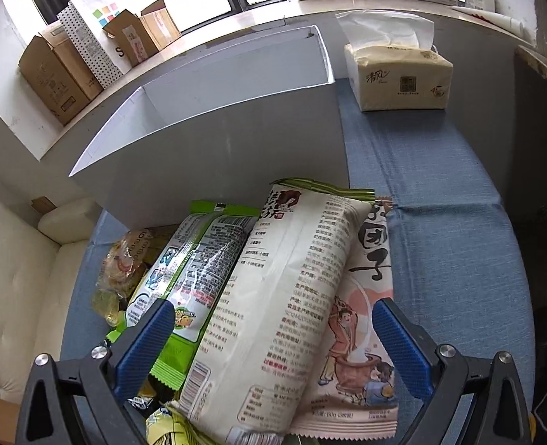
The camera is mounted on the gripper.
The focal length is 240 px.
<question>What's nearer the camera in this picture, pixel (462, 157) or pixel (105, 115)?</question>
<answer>pixel (462, 157)</answer>
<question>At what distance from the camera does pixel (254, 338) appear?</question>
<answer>around 10.5 centimeters</answer>
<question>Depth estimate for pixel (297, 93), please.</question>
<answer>around 12.4 centimeters</answer>
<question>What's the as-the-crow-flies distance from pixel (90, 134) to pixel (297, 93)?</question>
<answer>around 63.5 centimeters</answer>
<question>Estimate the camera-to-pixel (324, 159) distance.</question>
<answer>around 16.8 centimeters</answer>
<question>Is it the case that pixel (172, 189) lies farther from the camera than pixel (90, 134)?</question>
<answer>no</answer>
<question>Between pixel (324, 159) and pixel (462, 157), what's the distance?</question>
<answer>around 18.4 centimeters</answer>
